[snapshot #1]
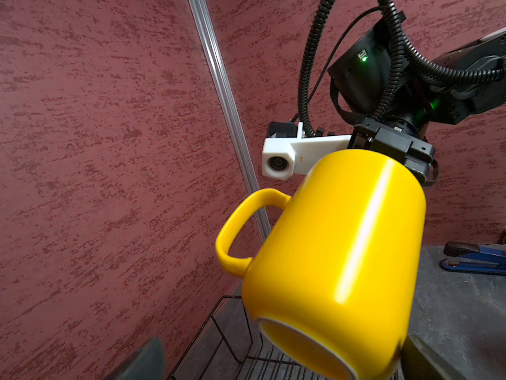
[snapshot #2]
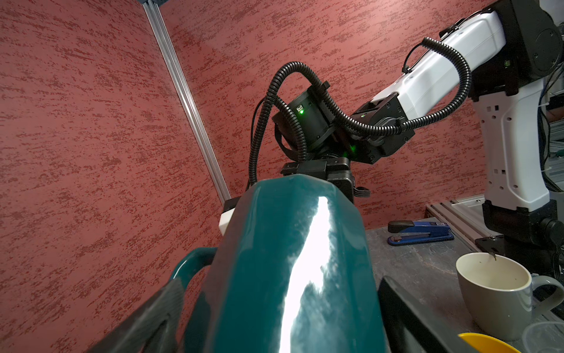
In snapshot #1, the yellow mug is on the right.
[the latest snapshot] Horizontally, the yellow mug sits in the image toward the right.
